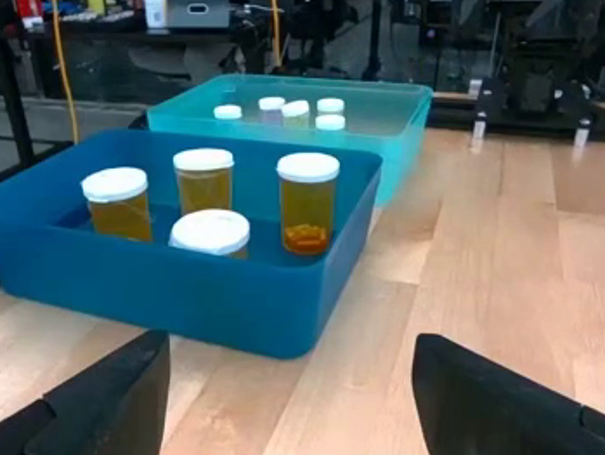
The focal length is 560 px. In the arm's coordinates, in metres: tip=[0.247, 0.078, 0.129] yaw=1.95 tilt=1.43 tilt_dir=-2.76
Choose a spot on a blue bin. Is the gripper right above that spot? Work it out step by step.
Blue bin: at (252, 304)
Spot straight below the gripper: below the picture
Gap right in the picture ≈ -0.009 m
Gap up in the picture ≈ 0.175 m
Picture right, in the arm's axes = (cos(yaw), sin(yaw)) = (cos(1.95), sin(1.95)) = (-0.370, 0.929)
Picture up, in the arm's axes = (-sin(yaw), cos(yaw)) = (-0.929, -0.370)
Move = gap right × picture right + gap up × picture up = -0.009 × (-0.370, 0.929) + 0.175 × (-0.929, -0.370) = (-0.159, -0.073) m
Goal = tip + move = (0.247, 0.078) + (-0.159, -0.073) = (0.088, 0.005) m
Length of the move = √((-0.159)² + (-0.073)²) = 0.175 m
Lined up (within 0.02 m)? 0.175 ≥ 0.02, so no
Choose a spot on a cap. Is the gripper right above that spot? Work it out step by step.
Cap: at (302, 165)
Spot straight below the gripper: below the picture
Gap right in the picture ≈ 0.030 m
Gap up in the picture ≈ 0.314 m
Picture right, in the arm's axes = (cos(yaw), sin(yaw)) = (cos(1.95), sin(1.95)) = (-0.370, 0.929)
Picture up, in the arm's axes = (-sin(yaw), cos(yaw)) = (-0.929, -0.370)
Move = gap right × picture right + gap up × picture up = 0.030 × (-0.370, 0.929) + 0.314 × (-0.929, -0.370) = (-0.303, -0.088) m
Goal = tip + move = (0.247, 0.078) + (-0.303, -0.088) = (-0.056, -0.010) m
Length of the move = √((-0.303)² + (-0.088)²) = 0.316 m
Lined up (within 0.02 m)? 0.316 ≥ 0.02, so no
